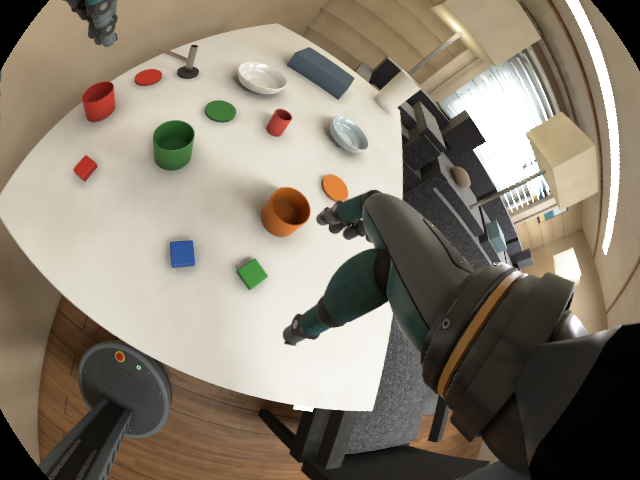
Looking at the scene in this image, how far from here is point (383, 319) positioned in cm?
42.4

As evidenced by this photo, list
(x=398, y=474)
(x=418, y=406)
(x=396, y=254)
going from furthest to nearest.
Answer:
(x=418, y=406)
(x=398, y=474)
(x=396, y=254)

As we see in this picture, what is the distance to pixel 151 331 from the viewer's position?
7.98 inches

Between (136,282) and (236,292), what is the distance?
145 mm

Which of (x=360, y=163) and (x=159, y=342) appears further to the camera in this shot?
(x=360, y=163)

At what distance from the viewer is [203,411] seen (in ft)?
2.480

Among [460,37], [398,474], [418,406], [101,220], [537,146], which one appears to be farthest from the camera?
[537,146]

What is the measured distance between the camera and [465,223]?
1.821 metres

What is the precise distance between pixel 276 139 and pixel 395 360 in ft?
3.015

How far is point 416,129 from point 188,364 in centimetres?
168.3

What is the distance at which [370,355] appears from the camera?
37.6 cm

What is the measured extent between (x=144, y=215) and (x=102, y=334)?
101.6cm

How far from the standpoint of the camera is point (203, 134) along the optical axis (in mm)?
332

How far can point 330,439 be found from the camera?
1.506ft

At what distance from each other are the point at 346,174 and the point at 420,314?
480 millimetres

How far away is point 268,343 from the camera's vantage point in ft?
0.939

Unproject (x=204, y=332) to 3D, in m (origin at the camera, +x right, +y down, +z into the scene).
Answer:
(-0.153, 0.123, 0.243)

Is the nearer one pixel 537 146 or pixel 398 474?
pixel 398 474

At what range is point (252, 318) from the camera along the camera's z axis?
0.942ft

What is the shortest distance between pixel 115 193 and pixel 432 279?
0.385 metres

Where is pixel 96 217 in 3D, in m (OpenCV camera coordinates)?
(-0.319, -0.032, 0.192)

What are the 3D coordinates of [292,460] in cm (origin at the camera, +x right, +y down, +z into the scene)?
(-17.0, 136.7, 84.8)

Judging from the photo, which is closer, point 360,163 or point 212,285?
point 212,285
